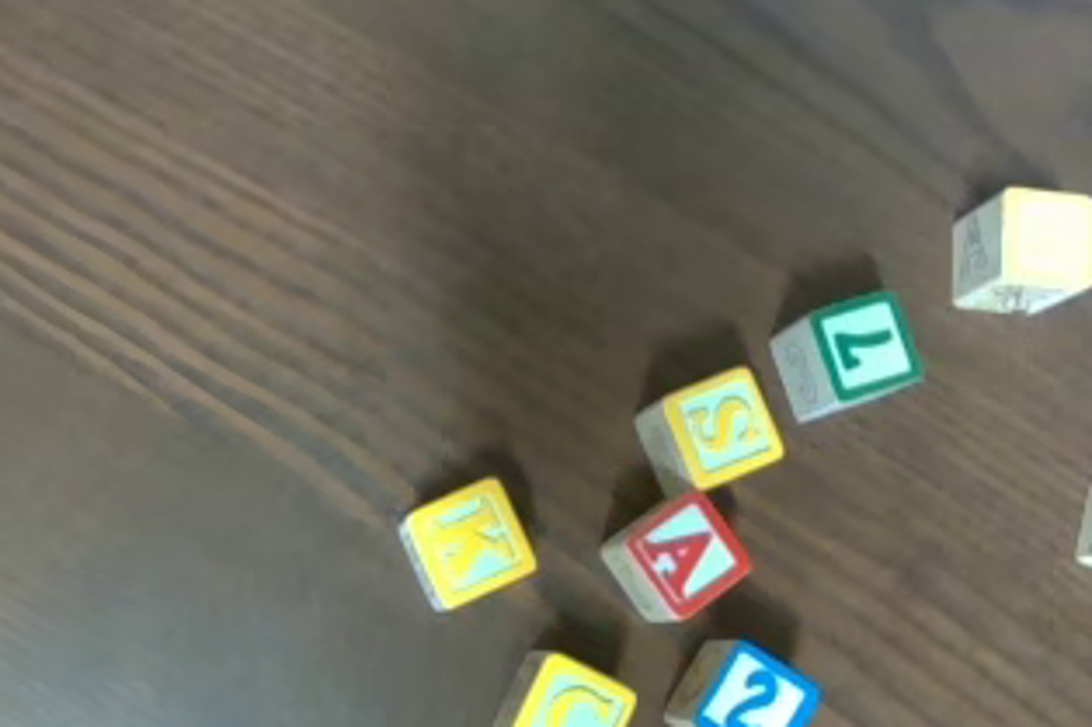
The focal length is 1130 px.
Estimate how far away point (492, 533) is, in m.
0.330
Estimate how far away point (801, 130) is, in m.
0.383
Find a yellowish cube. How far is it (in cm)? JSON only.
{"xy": [568, 707], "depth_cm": 32.6}
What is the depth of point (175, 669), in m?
0.349
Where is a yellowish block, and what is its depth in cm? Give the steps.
Location: (1024, 266)
Edge pixels: (1024, 189), (1024, 311)
Size in pixels = 311 − 189 = 122 px
True size ≈ 3.8 cm
Distance from the camera = focal length × true size ÷ size in pixels = 1130 × 3.8 ÷ 122 = 35.2 cm
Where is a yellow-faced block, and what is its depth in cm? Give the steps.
Location: (467, 544)
Edge pixels: (414, 568), (515, 523)
Size in pixels = √((515 − 414)² + (568 − 523)²) = 111 px
True size ≈ 3.2 cm
Distance from the camera = focal length × true size ÷ size in pixels = 1130 × 3.2 ÷ 111 = 32.6 cm
